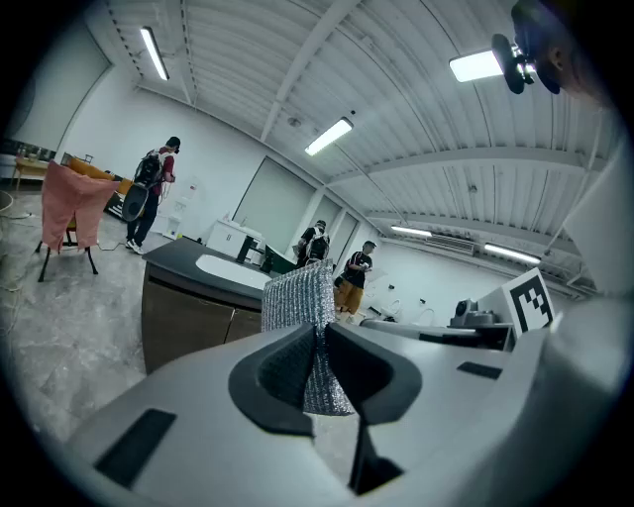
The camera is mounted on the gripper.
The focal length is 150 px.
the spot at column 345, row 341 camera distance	3 in.
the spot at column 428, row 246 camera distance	145 in.
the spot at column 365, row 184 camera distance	123 in.
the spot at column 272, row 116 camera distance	75 in.
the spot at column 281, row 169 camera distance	132 in.
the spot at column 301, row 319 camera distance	5 in.
